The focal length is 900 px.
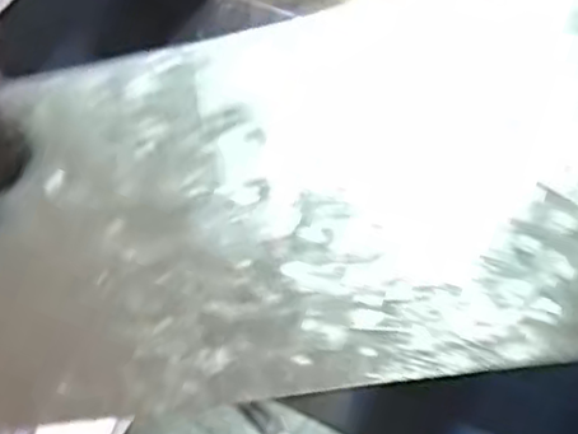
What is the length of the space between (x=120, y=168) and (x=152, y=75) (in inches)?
1.09

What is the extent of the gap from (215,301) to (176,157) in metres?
0.042

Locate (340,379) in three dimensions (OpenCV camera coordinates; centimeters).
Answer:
(1.3, 4.3, 23.3)

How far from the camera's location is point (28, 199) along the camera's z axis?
0.253 metres

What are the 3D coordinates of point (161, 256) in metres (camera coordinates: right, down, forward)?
(-0.035, 0.011, 0.243)

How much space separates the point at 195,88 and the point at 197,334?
0.068m

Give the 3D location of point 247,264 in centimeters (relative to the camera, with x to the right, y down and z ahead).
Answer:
(-1.1, 1.3, 23.9)

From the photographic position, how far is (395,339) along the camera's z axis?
235mm

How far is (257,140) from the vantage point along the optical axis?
0.809ft

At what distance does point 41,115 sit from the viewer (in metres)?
0.253

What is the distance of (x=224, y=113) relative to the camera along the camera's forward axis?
250mm

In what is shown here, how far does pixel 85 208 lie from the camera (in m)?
0.250

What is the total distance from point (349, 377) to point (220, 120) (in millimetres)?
78

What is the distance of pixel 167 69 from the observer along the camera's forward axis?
254mm

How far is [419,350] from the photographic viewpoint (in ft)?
0.767

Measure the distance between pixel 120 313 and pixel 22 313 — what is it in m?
0.030

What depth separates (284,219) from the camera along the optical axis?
0.241 metres
